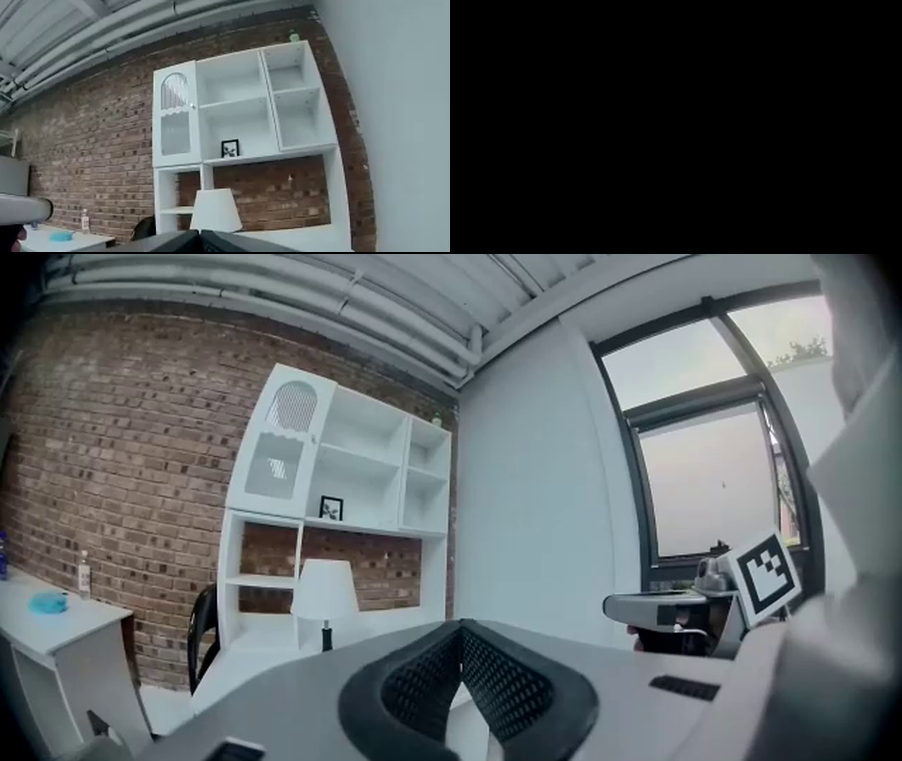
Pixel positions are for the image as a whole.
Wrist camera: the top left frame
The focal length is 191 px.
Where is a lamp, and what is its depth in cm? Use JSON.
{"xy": [214, 209], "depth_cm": 72.0}
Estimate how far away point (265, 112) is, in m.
1.184
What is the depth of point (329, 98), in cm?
116.8
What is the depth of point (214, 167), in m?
1.294
